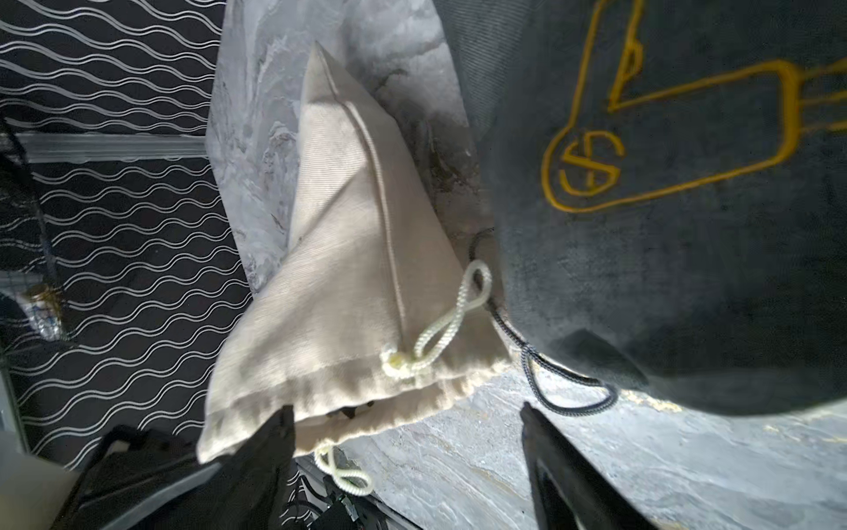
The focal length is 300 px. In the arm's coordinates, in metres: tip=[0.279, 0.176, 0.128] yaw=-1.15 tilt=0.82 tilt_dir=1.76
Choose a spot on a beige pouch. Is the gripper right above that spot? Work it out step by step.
Beige pouch: pixel (366, 282)
Spot straight below the gripper: (559, 308)
Gap right in the picture ≈ -0.058 m
Gap up in the picture ≈ 0.024 m
Picture right, in the arm's axes = (cos(yaw), sin(yaw)) = (cos(-1.15), sin(-1.15)) = (0.408, -0.913)
Picture up, in the arm's axes = (-sin(yaw), cos(yaw)) = (0.913, 0.408)
Move = gap right · picture right + gap up · picture up = -0.058 · (0.408, -0.913) + 0.024 · (0.913, 0.408) = (-0.002, 0.063) m
New position = tip + move = (0.279, 0.176) + (-0.002, 0.063) = (0.277, 0.239) m
Distance to move = √((-0.002)² + 0.063²) = 0.063 m
Lined up (within 0.02 m)? 0.063 ≥ 0.02, so no
